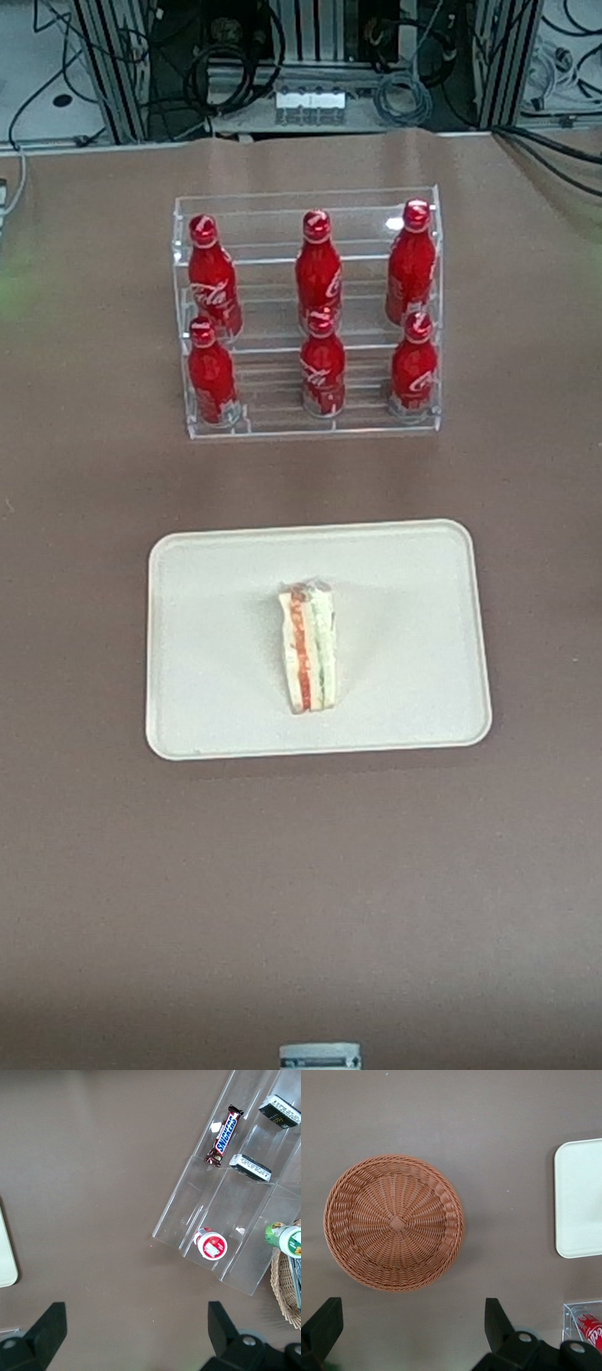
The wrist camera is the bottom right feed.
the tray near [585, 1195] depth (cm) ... 58
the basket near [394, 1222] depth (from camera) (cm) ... 54
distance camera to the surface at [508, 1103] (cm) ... 53
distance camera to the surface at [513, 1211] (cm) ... 57
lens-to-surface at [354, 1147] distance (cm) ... 52
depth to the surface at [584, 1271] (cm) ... 61
